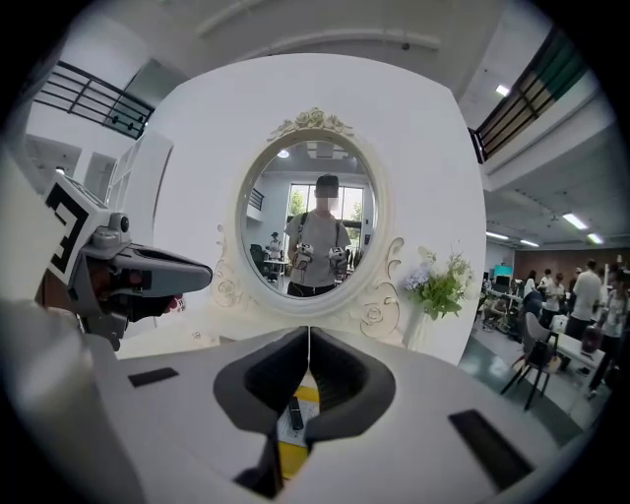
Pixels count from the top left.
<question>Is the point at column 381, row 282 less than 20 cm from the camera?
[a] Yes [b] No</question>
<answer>[b] No</answer>
